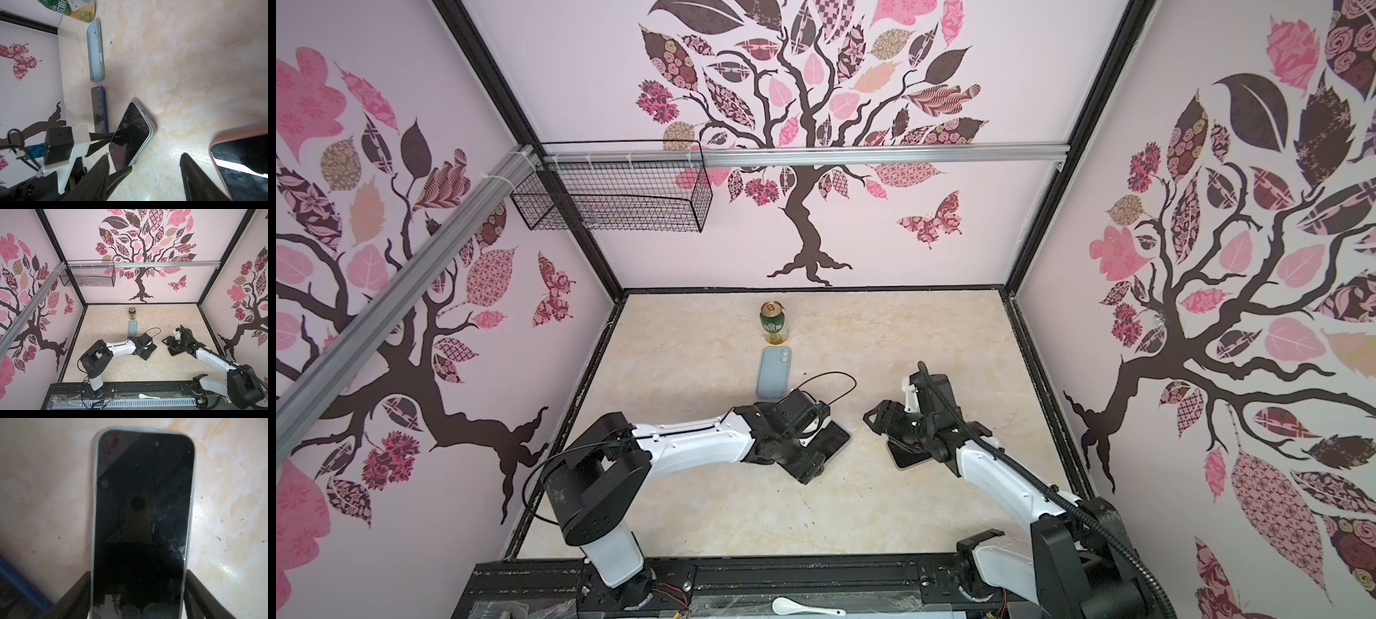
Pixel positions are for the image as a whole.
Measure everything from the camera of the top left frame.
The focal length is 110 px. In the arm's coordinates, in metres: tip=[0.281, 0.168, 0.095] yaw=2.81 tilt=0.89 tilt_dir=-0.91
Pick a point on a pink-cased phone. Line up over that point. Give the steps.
Pink-cased phone: at (266, 165)
Spot straight below the gripper: (186, 133)
Error right in the image ≈ 0.072 m
Error up in the image ≈ -0.005 m
Image right, in the arm's axes = (cos(yaw), sin(yaw)) = (cos(2.81), sin(2.81)) = (-0.946, 0.326)
Image up, in the arm's axes = (-sin(yaw), cos(yaw)) = (-0.326, -0.946)
Move = error right × image right + error up × image up = 0.072 × (-0.946, 0.326) + (-0.005) × (-0.326, -0.946) = (-0.066, 0.028) m
Target = tip + move = (0.281, 0.168) + (-0.066, 0.028) = (0.215, 0.196) m
Distance to move = √((-0.066)² + 0.028²) = 0.072 m
Lined up before the move (within 0.02 m)? 0.072 ≥ 0.02, so no
